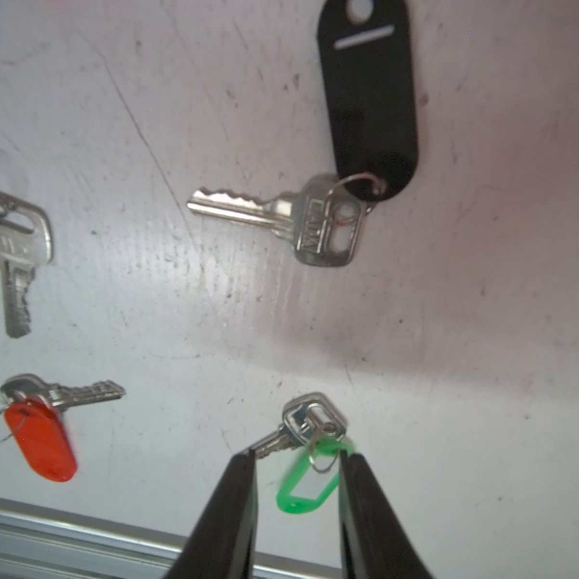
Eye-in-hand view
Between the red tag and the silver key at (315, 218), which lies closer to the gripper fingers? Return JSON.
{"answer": "silver key"}

